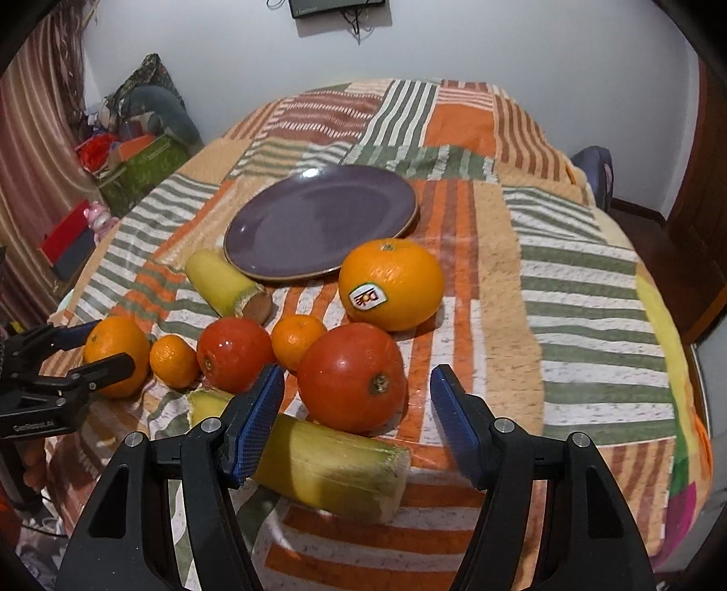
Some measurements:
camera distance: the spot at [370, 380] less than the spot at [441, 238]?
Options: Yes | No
Yes
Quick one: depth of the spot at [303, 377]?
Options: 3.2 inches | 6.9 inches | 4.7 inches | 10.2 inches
4.7 inches
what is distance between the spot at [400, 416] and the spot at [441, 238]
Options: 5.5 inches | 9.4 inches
5.5 inches
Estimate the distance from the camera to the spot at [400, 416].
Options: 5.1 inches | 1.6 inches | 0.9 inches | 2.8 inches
5.1 inches
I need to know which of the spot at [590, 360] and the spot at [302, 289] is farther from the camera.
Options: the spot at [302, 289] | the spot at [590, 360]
the spot at [302, 289]
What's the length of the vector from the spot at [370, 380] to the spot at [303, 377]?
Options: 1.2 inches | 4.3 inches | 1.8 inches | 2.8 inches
1.2 inches
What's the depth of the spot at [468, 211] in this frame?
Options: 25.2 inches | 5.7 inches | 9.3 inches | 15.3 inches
9.3 inches
